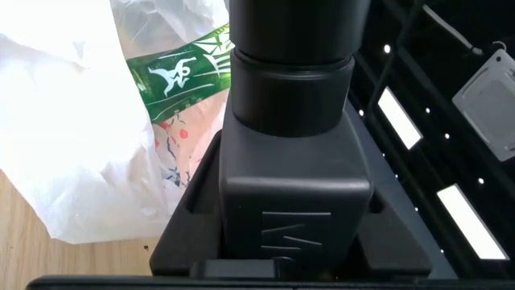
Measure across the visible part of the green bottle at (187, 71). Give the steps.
Actual size ~ 5.8 cm
Endpoints: (179, 48), (198, 102)
Size in the image = sqrt((198 - 179)**2 + (102 - 48)**2) = 57 px
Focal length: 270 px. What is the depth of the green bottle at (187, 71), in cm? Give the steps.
Depth = focal length * actual size / size in the image = 270 * 5.8 / 57 = 27.5 cm
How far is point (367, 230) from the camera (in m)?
0.075
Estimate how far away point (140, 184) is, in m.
0.123
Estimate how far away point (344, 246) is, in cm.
7.1
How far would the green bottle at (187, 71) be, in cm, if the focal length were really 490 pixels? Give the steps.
Depth = focal length * actual size / size in the image = 490 * 5.8 / 57 = 49.9 cm
